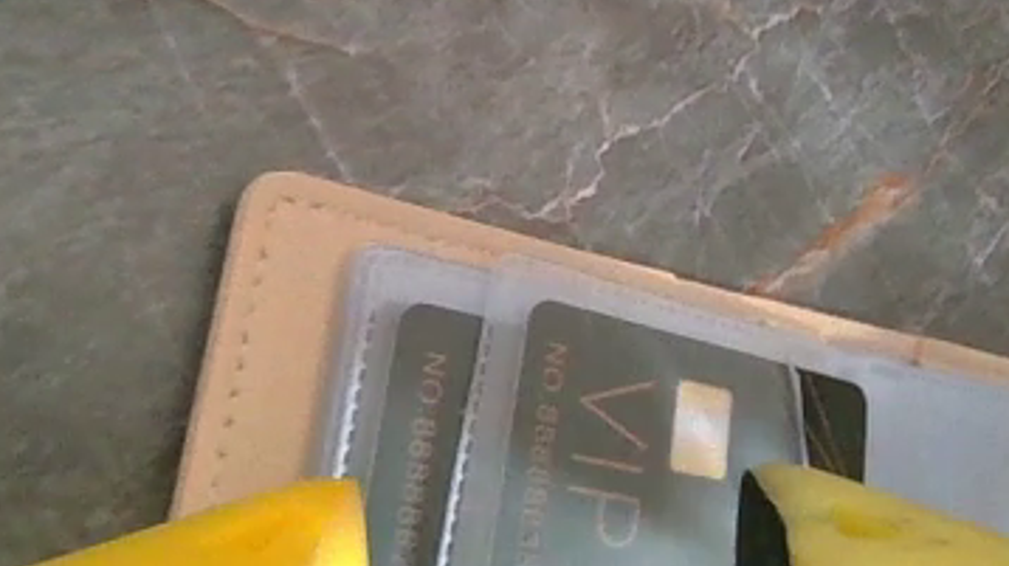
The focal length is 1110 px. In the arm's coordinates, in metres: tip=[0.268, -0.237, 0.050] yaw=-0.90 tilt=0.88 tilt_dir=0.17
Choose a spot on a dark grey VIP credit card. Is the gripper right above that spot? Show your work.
Dark grey VIP credit card: at (618, 468)
Spot straight below the gripper: (399, 511)
Gap right in the image ≈ 0.027 m
Gap up in the image ≈ 0.004 m
Image right, in the arm's axes = (cos(yaw), sin(yaw)) = (cos(-0.90), sin(-0.90)) = (0.622, -0.783)
Image up, in the arm's axes = (-sin(yaw), cos(yaw)) = (0.783, 0.622)
Move = gap right × image right + gap up × image up = 0.027 × (0.622, -0.783) + 0.004 × (0.783, 0.622) = (0.020, -0.019) m
Target = tip + move = (0.268, -0.237) + (0.020, -0.019) = (0.288, -0.256) m
Distance to move = √(0.020² + (-0.019)²) = 0.028 m
Lined up (within 0.02 m)? 0.028 ≥ 0.02, so no
